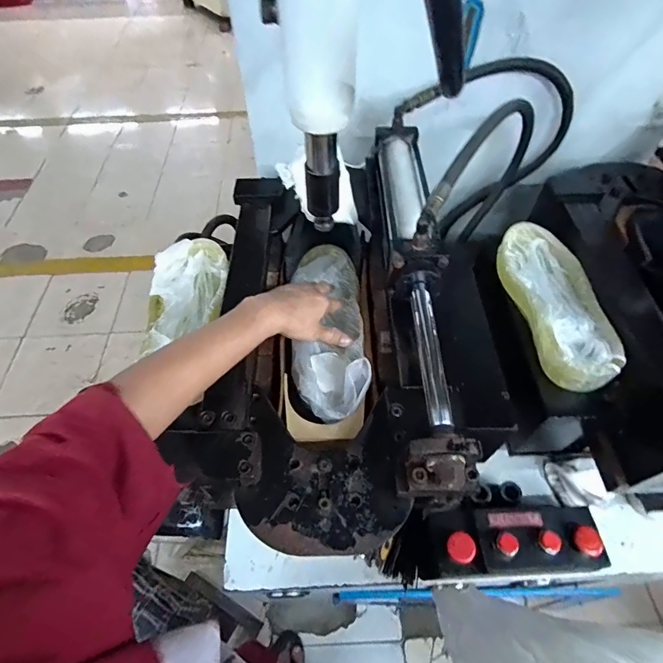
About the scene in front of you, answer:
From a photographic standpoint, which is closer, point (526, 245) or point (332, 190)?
point (332, 190)

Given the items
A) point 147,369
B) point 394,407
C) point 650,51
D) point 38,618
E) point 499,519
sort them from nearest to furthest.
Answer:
point 38,618
point 147,369
point 394,407
point 499,519
point 650,51

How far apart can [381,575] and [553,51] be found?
0.885 meters

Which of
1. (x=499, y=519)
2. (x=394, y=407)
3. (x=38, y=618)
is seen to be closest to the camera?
(x=38, y=618)

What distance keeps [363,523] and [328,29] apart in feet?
1.403

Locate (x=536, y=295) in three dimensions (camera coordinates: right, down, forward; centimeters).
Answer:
(31.2, -5.4, 62.1)

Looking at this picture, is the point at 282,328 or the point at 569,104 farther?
the point at 569,104

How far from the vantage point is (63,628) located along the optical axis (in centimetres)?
23.5

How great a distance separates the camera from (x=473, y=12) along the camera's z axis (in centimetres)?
62.8

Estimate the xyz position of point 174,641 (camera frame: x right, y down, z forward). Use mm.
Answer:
(-122, 241, 317)

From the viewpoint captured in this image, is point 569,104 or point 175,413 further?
point 569,104

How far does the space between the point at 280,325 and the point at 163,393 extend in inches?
5.85

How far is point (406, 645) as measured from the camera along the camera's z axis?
1.190 m

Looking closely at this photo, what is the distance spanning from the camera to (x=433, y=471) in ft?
1.269

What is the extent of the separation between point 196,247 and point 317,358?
28.4cm

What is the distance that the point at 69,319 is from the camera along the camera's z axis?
194.9 centimetres

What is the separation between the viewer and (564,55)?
672 mm

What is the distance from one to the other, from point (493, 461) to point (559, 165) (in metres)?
0.612

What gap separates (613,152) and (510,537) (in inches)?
30.34

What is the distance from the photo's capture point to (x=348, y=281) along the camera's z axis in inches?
27.23

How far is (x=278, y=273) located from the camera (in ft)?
2.146

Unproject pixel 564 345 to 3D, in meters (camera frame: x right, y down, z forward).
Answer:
(0.326, 0.019, 0.572)

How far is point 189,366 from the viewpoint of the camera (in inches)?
16.25
